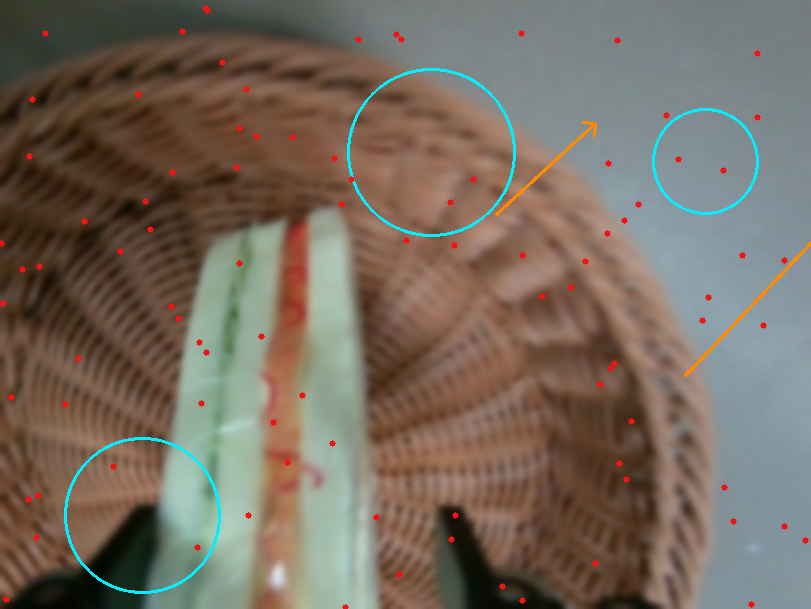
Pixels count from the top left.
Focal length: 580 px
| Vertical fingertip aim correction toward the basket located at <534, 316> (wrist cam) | up |
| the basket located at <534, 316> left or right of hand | right |
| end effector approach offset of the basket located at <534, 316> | 3.3 centimeters |
